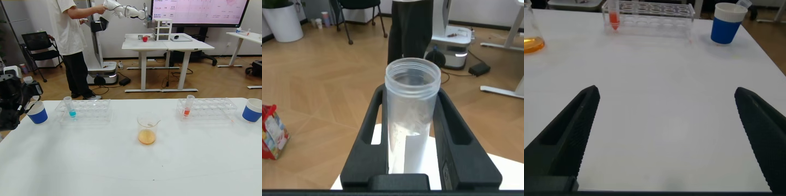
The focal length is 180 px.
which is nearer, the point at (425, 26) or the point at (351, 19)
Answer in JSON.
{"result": "point at (425, 26)"}
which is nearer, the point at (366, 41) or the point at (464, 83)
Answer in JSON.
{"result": "point at (464, 83)"}
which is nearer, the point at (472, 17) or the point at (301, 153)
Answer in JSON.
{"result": "point at (301, 153)"}
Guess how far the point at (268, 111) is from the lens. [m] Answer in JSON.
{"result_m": 0.90}
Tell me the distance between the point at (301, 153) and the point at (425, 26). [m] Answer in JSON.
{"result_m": 1.08}
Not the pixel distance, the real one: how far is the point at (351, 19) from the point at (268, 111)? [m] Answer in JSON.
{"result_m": 2.30}
